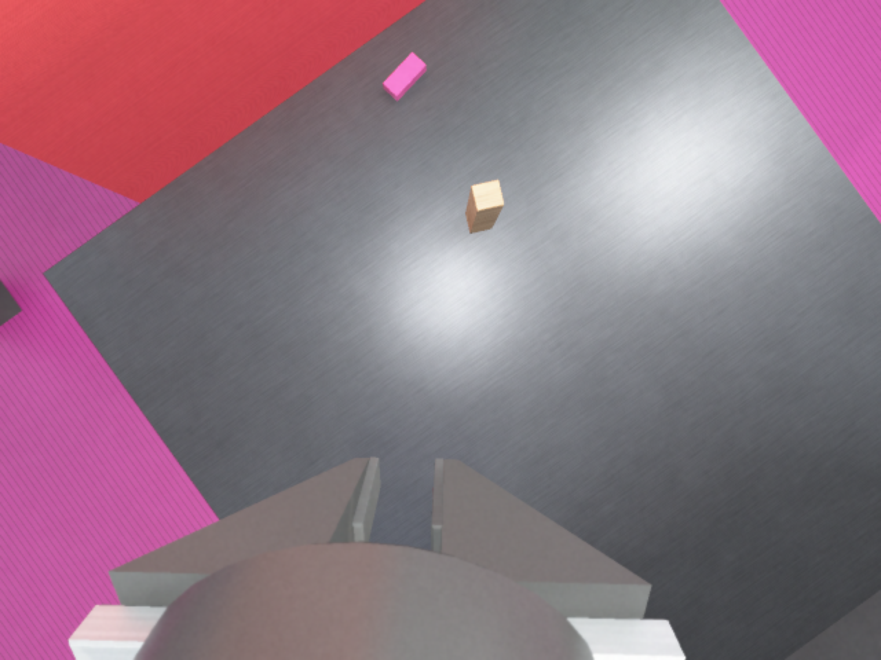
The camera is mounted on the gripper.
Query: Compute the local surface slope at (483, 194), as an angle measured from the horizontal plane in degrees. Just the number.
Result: 0
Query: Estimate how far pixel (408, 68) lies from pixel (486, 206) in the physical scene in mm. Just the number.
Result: 222
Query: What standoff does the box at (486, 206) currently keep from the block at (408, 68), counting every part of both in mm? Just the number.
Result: 157
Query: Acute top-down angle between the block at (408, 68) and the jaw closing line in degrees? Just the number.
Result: 48
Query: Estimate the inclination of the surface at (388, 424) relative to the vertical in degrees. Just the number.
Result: 90
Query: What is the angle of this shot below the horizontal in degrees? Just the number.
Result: 90
